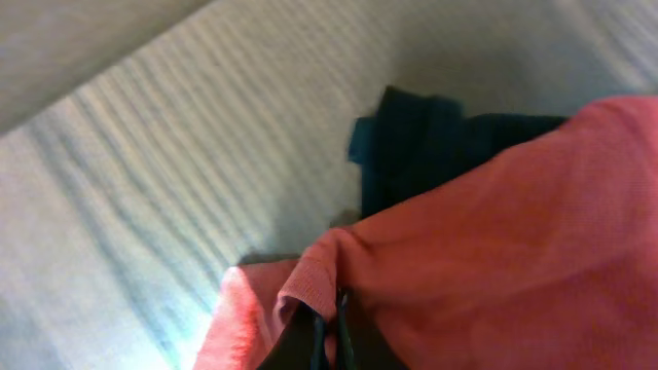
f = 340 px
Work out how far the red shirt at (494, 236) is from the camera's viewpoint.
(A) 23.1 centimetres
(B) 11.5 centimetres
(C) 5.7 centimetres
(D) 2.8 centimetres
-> (B) 11.5 centimetres
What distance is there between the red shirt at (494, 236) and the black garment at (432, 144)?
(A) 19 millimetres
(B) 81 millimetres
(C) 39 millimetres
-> (C) 39 millimetres
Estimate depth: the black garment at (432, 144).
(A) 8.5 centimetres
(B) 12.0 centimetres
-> (B) 12.0 centimetres
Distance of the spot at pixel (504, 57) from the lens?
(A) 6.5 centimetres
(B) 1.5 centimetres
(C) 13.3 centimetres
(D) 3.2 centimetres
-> (C) 13.3 centimetres
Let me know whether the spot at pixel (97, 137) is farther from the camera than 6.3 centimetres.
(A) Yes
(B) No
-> (A) Yes
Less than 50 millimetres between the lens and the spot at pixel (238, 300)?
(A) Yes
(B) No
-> (B) No
